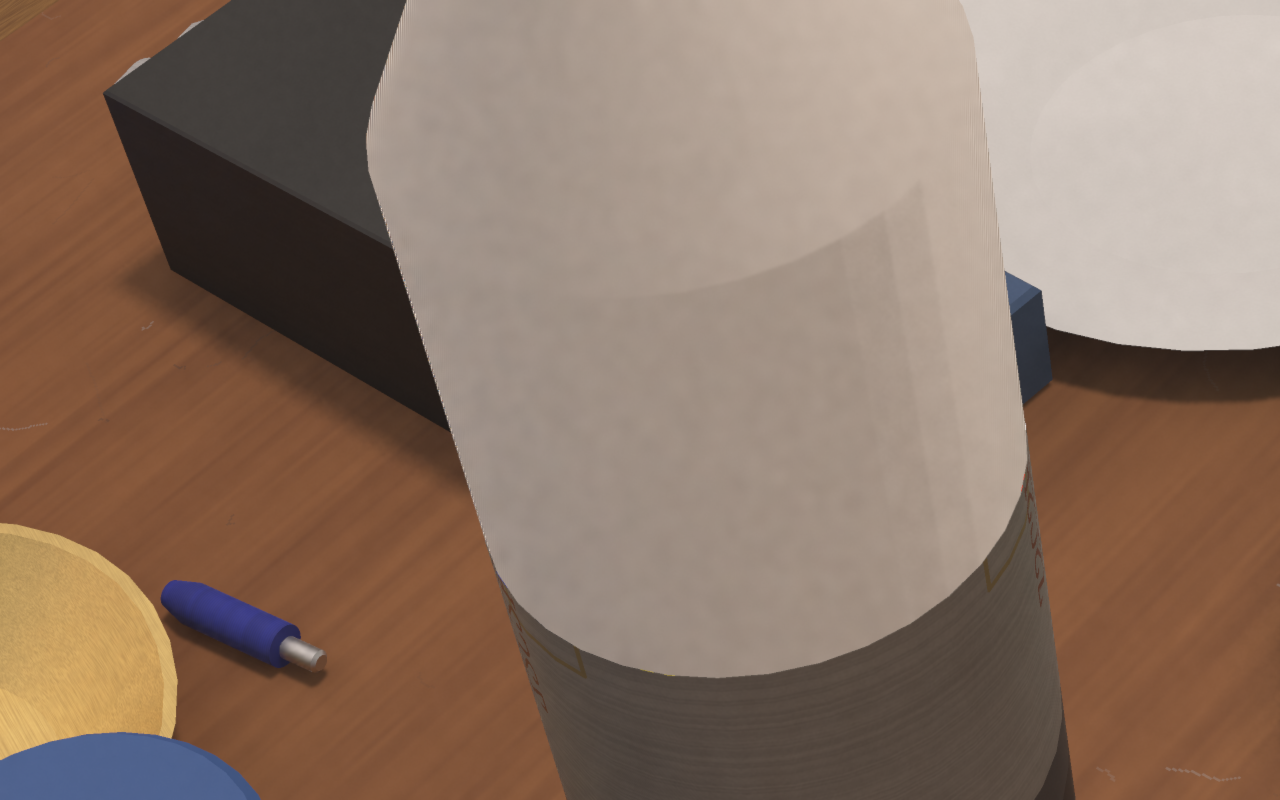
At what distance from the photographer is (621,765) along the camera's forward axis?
481mm

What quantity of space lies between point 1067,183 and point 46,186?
0.923 ft

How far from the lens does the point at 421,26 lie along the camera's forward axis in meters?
0.413

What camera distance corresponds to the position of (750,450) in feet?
1.384

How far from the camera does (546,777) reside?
650 mm

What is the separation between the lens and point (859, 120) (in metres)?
0.403

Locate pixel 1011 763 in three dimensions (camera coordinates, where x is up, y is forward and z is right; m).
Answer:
(-0.059, 0.494, 0.060)

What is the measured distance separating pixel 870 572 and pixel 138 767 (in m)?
0.123

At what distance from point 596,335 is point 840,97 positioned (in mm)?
46

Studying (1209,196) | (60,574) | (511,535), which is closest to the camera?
(511,535)

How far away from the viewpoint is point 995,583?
1.535 feet

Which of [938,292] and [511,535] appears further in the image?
[511,535]

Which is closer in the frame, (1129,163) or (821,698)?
(821,698)

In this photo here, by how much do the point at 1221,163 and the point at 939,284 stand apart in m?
0.342

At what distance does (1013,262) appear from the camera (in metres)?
0.722

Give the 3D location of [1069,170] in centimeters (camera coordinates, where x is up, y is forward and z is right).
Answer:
(5.7, 75.5, 10.7)

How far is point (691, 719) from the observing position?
1.520ft

